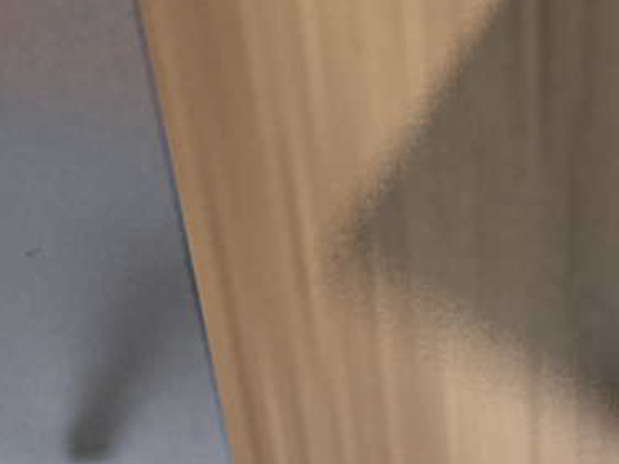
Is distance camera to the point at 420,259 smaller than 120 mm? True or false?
true

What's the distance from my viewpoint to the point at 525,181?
~82 mm

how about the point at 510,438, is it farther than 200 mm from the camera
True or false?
false

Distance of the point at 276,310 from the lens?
~88 mm

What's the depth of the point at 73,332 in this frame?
~91 mm

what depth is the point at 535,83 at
~78 mm

